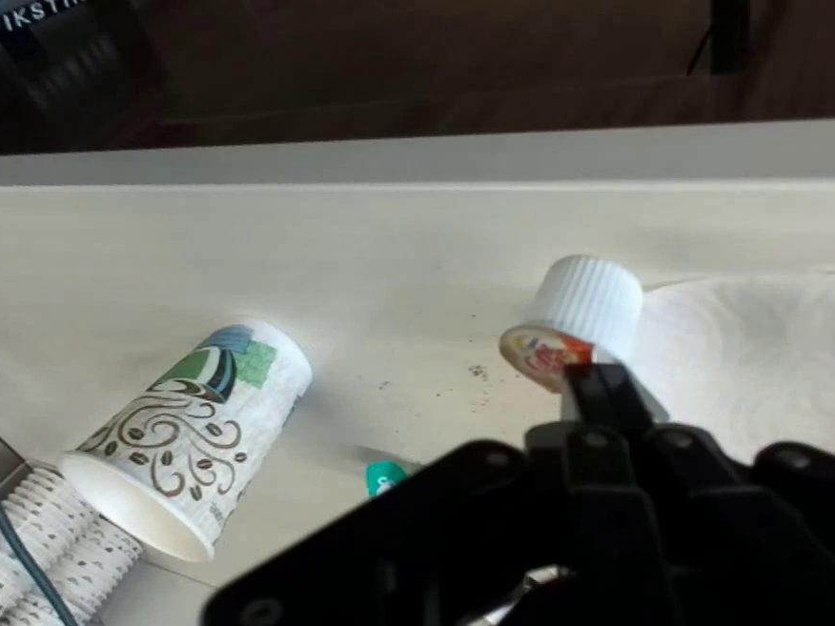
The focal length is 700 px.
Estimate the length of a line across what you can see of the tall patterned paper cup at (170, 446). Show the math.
True size ≈ 12.3 cm
Opposite edges: (124, 529), (239, 325)
Size in the image = √((239 - 124)² + (529 - 325)²) = 234 px
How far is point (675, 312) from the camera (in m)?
0.261
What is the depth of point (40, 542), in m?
0.726
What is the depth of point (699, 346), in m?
0.269
